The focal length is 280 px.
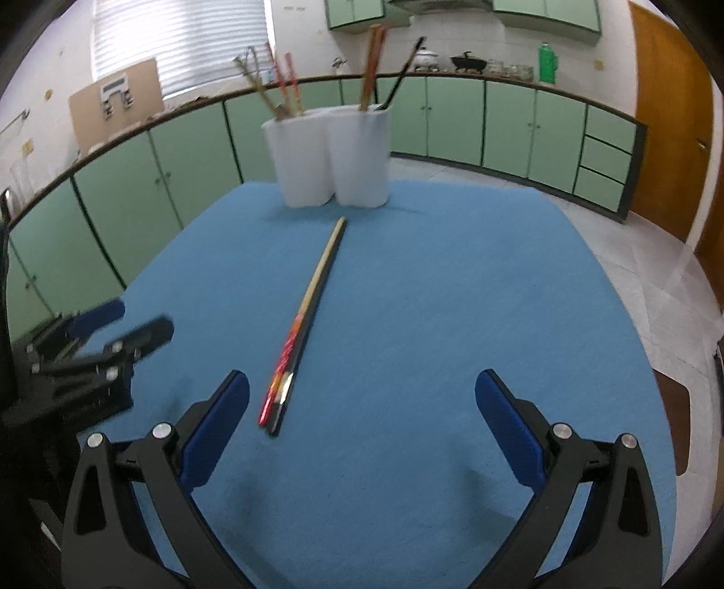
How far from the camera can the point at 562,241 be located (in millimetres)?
259

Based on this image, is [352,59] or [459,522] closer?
[459,522]

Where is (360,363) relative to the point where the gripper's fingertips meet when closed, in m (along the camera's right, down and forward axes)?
(-0.003, 0.006, 0.045)

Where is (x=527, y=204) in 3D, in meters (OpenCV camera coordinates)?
(0.233, -0.131, 0.329)

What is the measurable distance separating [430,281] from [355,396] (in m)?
0.12

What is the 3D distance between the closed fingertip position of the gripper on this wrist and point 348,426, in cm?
4.0

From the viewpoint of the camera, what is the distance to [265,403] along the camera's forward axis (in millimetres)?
151

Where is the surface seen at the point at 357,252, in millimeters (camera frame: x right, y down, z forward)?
(-5, -42, 263)

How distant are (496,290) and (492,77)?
195.9 cm

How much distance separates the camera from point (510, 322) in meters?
0.19

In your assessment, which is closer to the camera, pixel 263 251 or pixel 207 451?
pixel 207 451

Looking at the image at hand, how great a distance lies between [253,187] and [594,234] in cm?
169.6

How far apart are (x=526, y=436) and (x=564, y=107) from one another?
6.638ft

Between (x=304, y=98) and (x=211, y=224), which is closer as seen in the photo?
(x=211, y=224)

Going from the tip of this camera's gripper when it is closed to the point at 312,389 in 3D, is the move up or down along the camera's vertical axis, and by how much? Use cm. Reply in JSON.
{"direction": "down", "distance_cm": 2.1}

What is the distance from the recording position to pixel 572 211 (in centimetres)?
135.0

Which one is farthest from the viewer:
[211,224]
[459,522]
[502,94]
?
[502,94]

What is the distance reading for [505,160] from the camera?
5.348 ft

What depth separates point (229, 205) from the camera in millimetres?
401

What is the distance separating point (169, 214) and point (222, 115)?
58.3cm

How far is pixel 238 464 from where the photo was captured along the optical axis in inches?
4.97

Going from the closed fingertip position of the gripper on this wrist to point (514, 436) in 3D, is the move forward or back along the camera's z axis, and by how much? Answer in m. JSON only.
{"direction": "back", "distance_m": 0.056}

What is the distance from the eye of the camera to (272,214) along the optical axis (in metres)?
0.35

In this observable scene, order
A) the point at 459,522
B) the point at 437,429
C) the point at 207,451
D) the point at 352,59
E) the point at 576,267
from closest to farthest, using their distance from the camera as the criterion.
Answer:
the point at 207,451, the point at 459,522, the point at 437,429, the point at 576,267, the point at 352,59

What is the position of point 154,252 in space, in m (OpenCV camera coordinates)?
(-1.065, -0.228, 1.110)

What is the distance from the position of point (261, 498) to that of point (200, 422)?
0.259ft

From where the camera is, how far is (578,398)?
0.13m
